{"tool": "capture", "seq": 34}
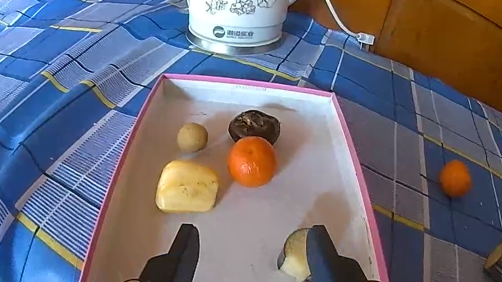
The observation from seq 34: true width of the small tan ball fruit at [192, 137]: 1 inch
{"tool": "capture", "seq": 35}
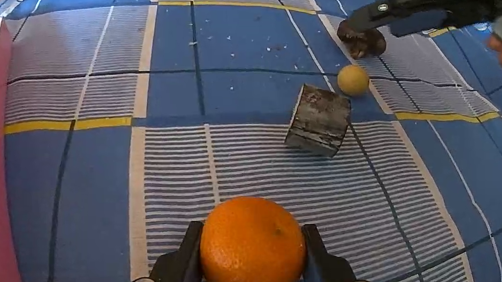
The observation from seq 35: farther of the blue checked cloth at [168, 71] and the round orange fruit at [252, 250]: The blue checked cloth
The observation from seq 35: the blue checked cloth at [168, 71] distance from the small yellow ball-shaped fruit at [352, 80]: 5 inches
